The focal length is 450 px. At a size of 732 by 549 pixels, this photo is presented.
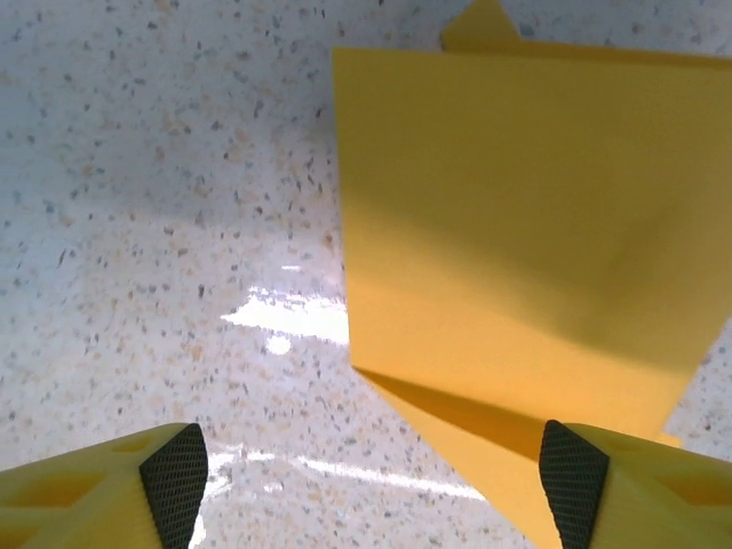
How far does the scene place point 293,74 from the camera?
122 millimetres

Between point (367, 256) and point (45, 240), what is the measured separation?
0.108 m

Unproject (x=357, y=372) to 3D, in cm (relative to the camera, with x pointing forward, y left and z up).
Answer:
(15.6, 0.4, -3.2)

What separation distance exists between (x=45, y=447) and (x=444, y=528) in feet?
0.547

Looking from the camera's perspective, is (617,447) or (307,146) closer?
(617,447)

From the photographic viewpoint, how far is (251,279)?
0.480 feet

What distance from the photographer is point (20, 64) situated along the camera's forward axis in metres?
0.127

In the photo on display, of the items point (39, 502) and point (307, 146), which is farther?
point (307, 146)

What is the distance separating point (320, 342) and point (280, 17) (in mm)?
98

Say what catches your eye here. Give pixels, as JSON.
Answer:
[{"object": "paper", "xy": [515, 229]}]

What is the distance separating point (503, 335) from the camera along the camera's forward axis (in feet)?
0.436

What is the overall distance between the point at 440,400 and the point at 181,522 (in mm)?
91

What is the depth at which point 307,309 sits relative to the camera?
14.9cm

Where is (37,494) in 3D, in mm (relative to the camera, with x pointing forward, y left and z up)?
(67, 50, -33)

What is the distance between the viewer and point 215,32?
0.120 metres

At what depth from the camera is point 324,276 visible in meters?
0.144

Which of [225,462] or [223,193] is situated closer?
[223,193]

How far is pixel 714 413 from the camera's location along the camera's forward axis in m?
0.151
